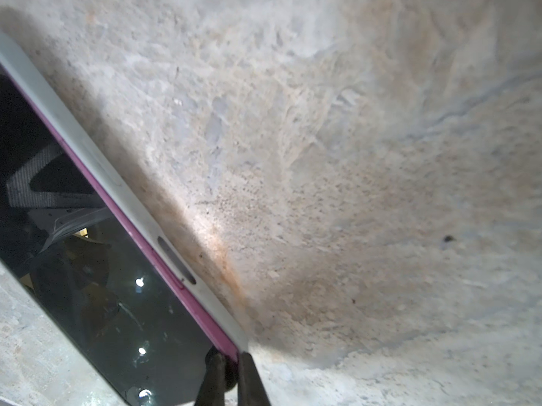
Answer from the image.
How far are the spot at (156, 280) and the spot at (227, 325) from each other (centimeters)? Answer in a sentence.
Between the spot at (156, 280) and the spot at (227, 325), the distance is 3.1 centimetres.
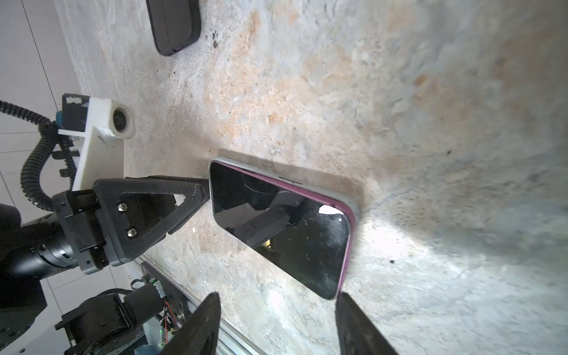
How far are the spot at (92, 74) and the spot at (169, 255) from each other (centimeters)? Answer in a sentence.
Between the spot at (92, 74) and the spot at (169, 255), the distance is 36.2 centimetres.
